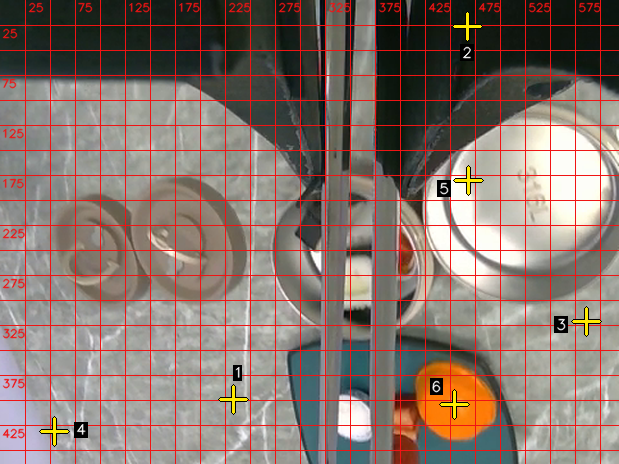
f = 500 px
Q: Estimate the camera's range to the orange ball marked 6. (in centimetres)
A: ~34.3cm
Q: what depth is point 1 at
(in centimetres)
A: ~50.9cm
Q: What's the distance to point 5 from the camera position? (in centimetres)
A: ~32.4cm
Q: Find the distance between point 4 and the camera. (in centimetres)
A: ~70.6cm
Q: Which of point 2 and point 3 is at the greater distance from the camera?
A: point 3
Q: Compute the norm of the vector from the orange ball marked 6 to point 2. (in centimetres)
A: ~32.4cm
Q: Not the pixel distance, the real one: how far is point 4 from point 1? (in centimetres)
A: ~35.7cm
